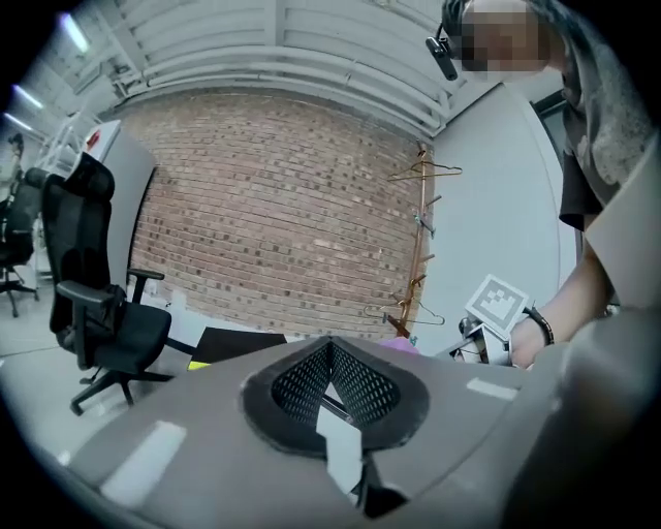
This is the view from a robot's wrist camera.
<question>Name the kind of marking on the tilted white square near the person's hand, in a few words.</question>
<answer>A black-and-white, blocky fiducial-style pattern</answer>
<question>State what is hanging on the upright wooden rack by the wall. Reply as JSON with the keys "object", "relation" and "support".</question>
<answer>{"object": "clothes hangers", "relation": "on", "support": "wooden rack"}</answer>
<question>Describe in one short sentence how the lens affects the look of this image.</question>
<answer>A wide fisheye lens bends straight lines and leaves the corners dark.</answer>
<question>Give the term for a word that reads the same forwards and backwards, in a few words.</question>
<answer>A palindrome</answer>
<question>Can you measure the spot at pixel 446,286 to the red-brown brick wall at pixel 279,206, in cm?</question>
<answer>145 centimetres</answer>
